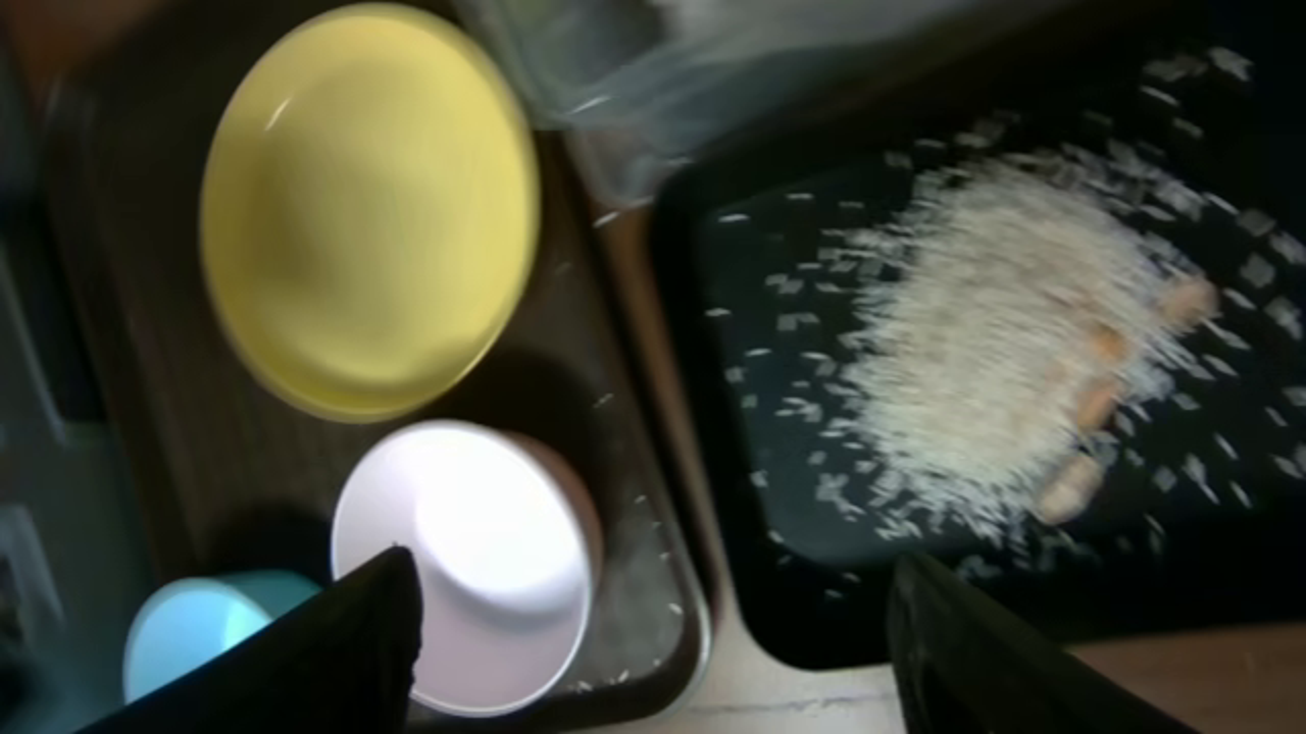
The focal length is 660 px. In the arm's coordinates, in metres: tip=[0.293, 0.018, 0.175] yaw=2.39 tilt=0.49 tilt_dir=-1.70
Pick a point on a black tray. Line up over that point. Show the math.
Black tray: at (1172, 561)
Going straight down, the gripper lands at: (783, 434)
Gap right in the image ≈ 0.135 m
Gap up in the image ≈ -0.039 m
Image right, in the arm's axes = (cos(yaw), sin(yaw)) = (cos(2.39), sin(2.39)) = (-0.731, 0.683)
Image up, in the arm's axes = (-sin(yaw), cos(yaw)) = (-0.683, -0.731)
Move = gap right × image right + gap up × image up = 0.135 × (-0.731, 0.683) + (-0.039) × (-0.683, -0.731) = (-0.072, 0.121) m
New position = tip + move = (0.293, 0.018) + (-0.072, 0.121) = (0.221, 0.139) m
Distance to move = √((-0.072)² + 0.121²) = 0.141 m
Lined up before the move (within 0.02 m)? 0.141 ≥ 0.02, so no
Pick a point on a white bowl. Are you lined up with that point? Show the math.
White bowl: at (464, 492)
Going straight down, the gripper lands at: (783, 434)
Gap right in the image ≈ -0.144 m
Gap up in the image ≈ -0.033 m
Image right, in the arm's axes = (cos(yaw), sin(yaw)) = (cos(2.39), sin(2.39)) = (-0.731, 0.683)
Image up, in the arm's axes = (-sin(yaw), cos(yaw)) = (-0.683, -0.731)
Move = gap right × image right + gap up × image up = -0.144 × (-0.731, 0.683) + (-0.033) × (-0.683, -0.731) = (0.128, -0.074) m
New position = tip + move = (0.293, 0.018) + (0.128, -0.074) = (0.421, -0.056) m
Distance to move = √(0.128² + (-0.074)²) = 0.148 m
Lined up (within 0.02 m)? 0.148 ≥ 0.02, so no
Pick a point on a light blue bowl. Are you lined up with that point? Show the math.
Light blue bowl: at (201, 612)
Going straight down, the gripper lands at: (783, 434)
Gap right in the image ≈ -0.291 m
Gap up in the image ≈ -0.104 m
Image right, in the arm's axes = (cos(yaw), sin(yaw)) = (cos(2.39), sin(2.39)) = (-0.731, 0.683)
Image up, in the arm's axes = (-sin(yaw), cos(yaw)) = (-0.683, -0.731)
Move = gap right × image right + gap up × image up = -0.291 × (-0.731, 0.683) + (-0.104) × (-0.683, -0.731) = (0.284, -0.123) m
New position = tip + move = (0.293, 0.018) + (0.284, -0.123) = (0.577, -0.105) m
Distance to move = √(0.284² + (-0.123)²) = 0.309 m
Lined up (within 0.02 m)? 0.309 ≥ 0.02, so no
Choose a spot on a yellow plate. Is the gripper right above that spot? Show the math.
Yellow plate: at (370, 200)
Going straight down, the gripper lands at: (783, 434)
Gap right in the image ≈ -0.197 m
Gap up in the image ≈ 0.104 m
Image right, in the arm's axes = (cos(yaw), sin(yaw)) = (cos(2.39), sin(2.39)) = (-0.731, 0.683)
Image up, in the arm's axes = (-sin(yaw), cos(yaw)) = (-0.683, -0.731)
Move = gap right × image right + gap up × image up = -0.197 × (-0.731, 0.683) + 0.104 × (-0.683, -0.731) = (0.073, -0.211) m
New position = tip + move = (0.293, 0.018) + (0.073, -0.211) = (0.366, -0.193) m
Distance to move = √(0.073² + (-0.211)²) = 0.223 m
Lined up (within 0.02 m)? 0.223 ≥ 0.02, so no
